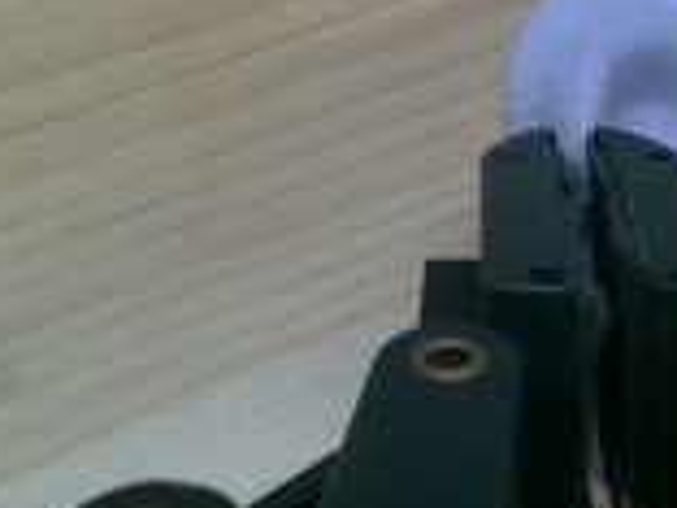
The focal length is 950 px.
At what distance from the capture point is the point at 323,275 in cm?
18.2

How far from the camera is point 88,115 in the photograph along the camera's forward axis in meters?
0.20

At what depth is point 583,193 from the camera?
0.10 metres

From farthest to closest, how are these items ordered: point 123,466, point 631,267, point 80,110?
point 80,110
point 123,466
point 631,267

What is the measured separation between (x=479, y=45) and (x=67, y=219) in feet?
0.30

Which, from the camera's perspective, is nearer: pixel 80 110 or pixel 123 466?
pixel 123 466

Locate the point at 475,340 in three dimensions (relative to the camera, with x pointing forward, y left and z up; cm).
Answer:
(7.4, -1.1, -0.7)

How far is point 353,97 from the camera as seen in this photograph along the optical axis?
7.79 inches

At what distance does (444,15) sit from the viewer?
0.21 meters

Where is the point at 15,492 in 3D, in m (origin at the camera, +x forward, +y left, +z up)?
(0.168, 0.052, -0.038)

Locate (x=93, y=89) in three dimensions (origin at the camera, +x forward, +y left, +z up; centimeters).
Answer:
(19.9, 4.9, 3.4)

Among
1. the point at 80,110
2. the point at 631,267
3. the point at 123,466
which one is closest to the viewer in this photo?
the point at 631,267

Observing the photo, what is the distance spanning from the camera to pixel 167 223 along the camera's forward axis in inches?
7.36

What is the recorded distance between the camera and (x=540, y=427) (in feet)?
0.26

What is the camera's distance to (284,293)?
18.1cm

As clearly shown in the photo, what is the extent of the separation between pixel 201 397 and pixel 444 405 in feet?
0.36

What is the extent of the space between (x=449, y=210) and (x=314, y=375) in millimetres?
42

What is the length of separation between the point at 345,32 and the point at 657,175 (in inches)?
4.96

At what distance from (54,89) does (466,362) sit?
149 millimetres

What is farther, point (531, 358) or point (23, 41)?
point (23, 41)

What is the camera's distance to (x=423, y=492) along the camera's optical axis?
6.0 centimetres

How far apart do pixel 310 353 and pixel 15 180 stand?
0.07 metres

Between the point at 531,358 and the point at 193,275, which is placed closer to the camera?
the point at 531,358
